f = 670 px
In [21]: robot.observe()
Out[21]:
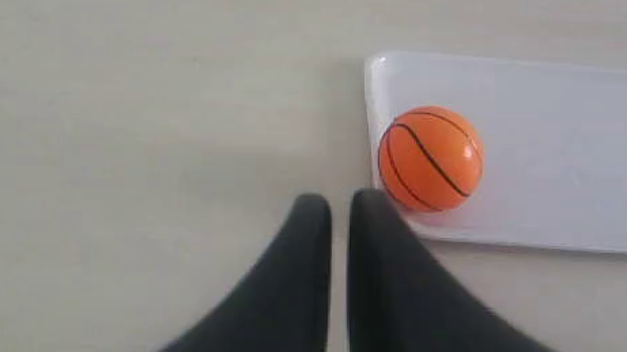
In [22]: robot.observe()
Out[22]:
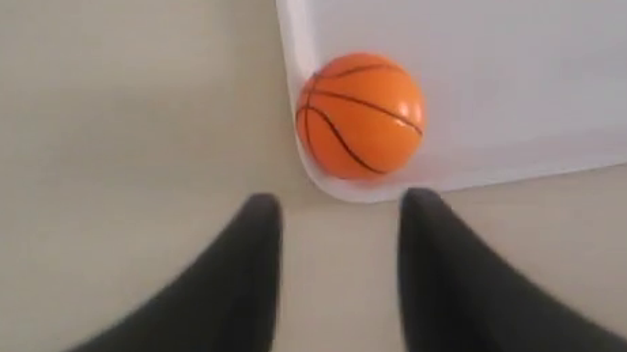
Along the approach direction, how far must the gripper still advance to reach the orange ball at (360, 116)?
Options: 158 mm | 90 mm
158 mm
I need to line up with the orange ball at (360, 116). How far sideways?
7 mm to the right
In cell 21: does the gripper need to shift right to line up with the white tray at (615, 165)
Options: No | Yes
Yes
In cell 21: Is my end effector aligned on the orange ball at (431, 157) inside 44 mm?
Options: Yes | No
No
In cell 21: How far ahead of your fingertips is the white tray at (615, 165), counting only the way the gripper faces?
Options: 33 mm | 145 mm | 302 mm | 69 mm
302 mm
